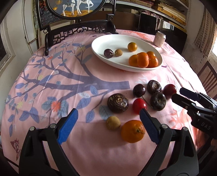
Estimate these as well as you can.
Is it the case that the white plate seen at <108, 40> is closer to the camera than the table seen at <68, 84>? no
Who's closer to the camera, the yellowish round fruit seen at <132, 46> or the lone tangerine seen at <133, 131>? lone tangerine
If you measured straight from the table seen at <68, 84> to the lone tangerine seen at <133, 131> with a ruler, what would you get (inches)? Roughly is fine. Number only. 7
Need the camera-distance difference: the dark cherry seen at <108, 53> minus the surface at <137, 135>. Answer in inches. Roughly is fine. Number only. 5
